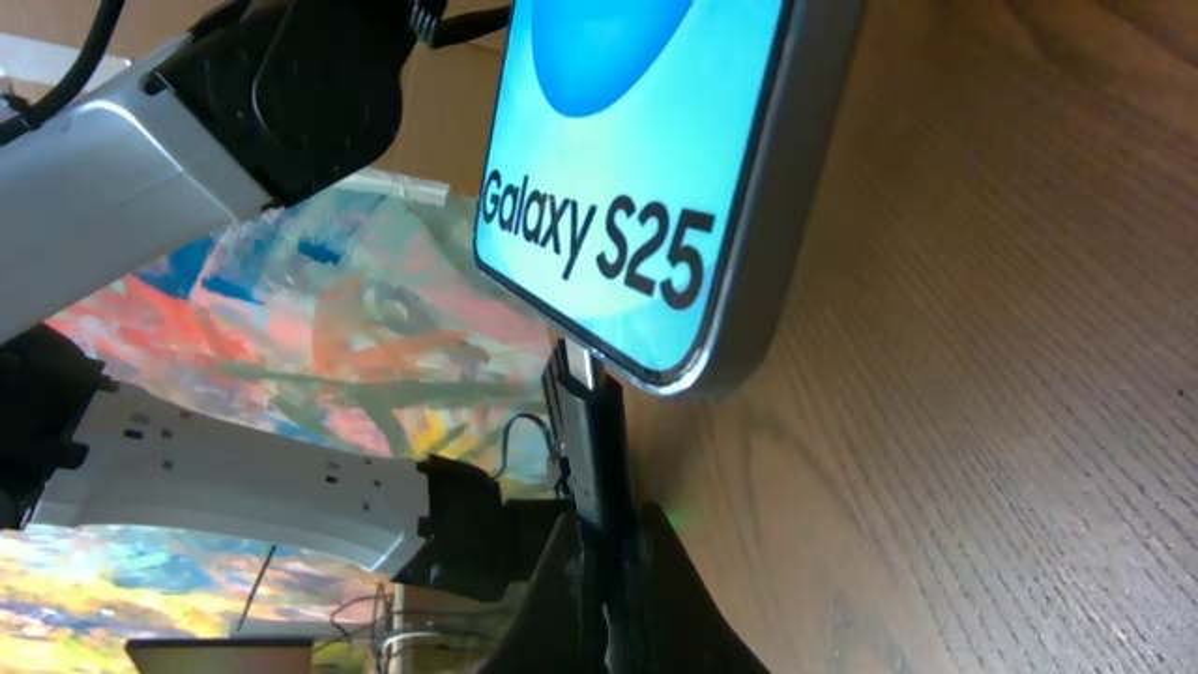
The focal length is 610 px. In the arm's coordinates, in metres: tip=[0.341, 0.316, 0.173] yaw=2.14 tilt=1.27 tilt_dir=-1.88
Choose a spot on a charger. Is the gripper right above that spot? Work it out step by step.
Charger: pixel (584, 422)
Going straight down, the gripper lands at: (1189, 573)
Error right in the image ≈ 0.018 m (as if seen from straight overhead; perspective puts the point's pixel left of the landing spot)
Error up in the image ≈ 0.016 m
Image right, in the arm's axes = (cos(yaw), sin(yaw)) = (cos(2.14), sin(2.14)) = (-0.539, 0.842)
Image up, in the arm's axes = (-sin(yaw), cos(yaw)) = (-0.842, -0.539)
Move = error right × image right + error up × image up = 0.018 × (-0.539, 0.842) + 0.016 × (-0.842, -0.539) = (-0.023, 0.007) m
New position = tip + move = (0.341, 0.316) + (-0.023, 0.007) = (0.318, 0.323) m
Length of the move = √((-0.023)² + 0.007²) = 0.024 m
Lined up (within 0.02 m)? 0.024 ≥ 0.02, so no
